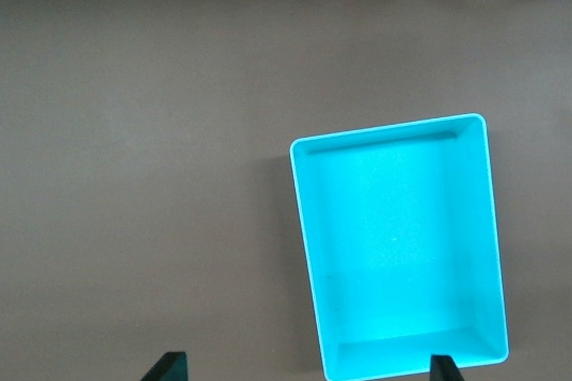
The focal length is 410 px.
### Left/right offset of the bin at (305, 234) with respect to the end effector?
2.8 cm to the left or so.

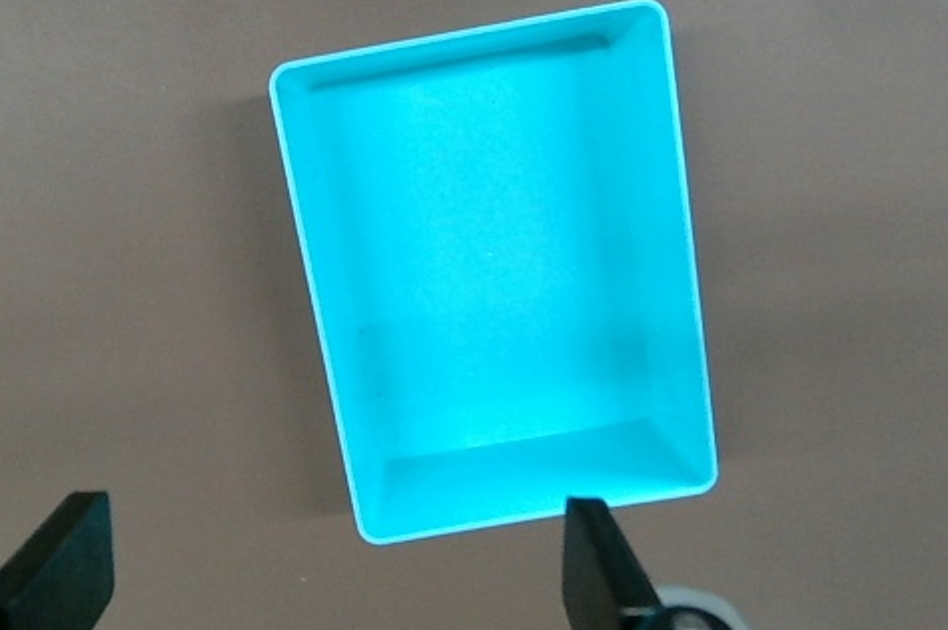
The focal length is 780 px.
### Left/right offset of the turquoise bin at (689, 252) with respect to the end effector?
19.1 cm to the right or so.

